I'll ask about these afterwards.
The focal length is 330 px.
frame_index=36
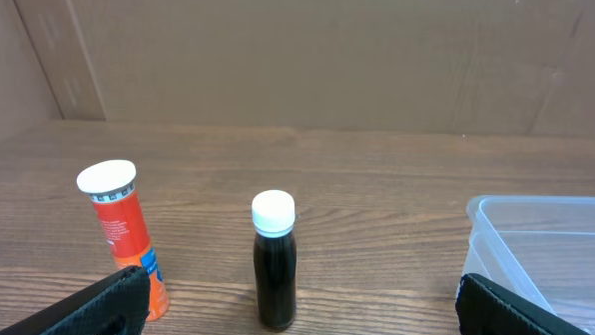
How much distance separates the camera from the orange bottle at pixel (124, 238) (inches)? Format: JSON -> {"answer_in": 8.7}
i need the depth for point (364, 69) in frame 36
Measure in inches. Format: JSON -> {"answer_in": 21.7}
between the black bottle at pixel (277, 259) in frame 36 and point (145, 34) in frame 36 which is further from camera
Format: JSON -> {"answer": "point (145, 34) in frame 36"}
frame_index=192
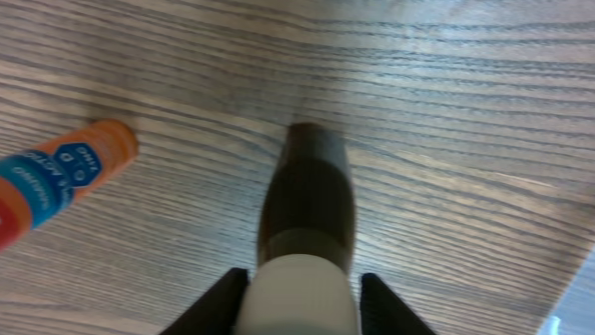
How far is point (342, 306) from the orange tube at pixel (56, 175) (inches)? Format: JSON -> {"answer_in": 4.7}
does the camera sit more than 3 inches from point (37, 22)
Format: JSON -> {"answer": true}
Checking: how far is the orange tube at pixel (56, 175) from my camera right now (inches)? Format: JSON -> {"answer_in": 4.9}
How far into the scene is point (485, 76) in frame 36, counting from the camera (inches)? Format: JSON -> {"answer_in": 21.3}
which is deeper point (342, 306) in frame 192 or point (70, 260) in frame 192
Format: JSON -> {"answer": "point (70, 260) in frame 192"}
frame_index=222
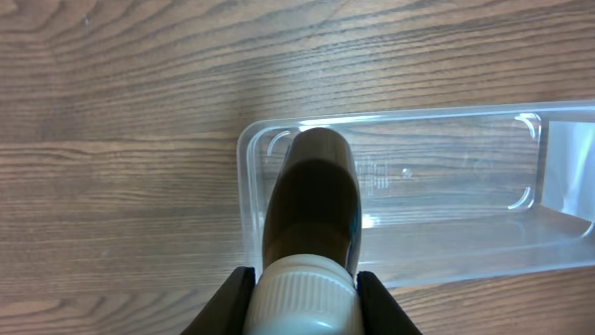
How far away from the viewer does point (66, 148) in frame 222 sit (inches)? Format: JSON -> {"answer_in": 12.0}
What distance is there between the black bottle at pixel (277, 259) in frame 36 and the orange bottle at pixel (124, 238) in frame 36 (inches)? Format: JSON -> {"answer_in": 4.1}
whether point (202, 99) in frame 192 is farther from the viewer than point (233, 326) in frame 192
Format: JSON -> {"answer": true}
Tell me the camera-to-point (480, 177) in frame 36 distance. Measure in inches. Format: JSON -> {"answer_in": 18.4}
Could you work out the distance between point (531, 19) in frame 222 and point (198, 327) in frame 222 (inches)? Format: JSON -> {"answer_in": 15.8}
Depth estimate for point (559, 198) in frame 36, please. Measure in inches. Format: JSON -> {"answer_in": 9.7}
